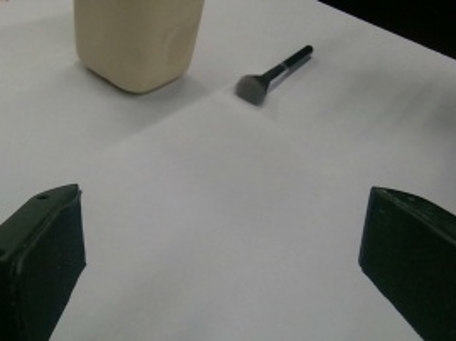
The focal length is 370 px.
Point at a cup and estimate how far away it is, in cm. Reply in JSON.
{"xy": [139, 39], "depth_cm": 25.9}
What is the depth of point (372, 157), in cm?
31.1
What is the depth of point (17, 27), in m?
0.34
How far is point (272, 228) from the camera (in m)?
0.24
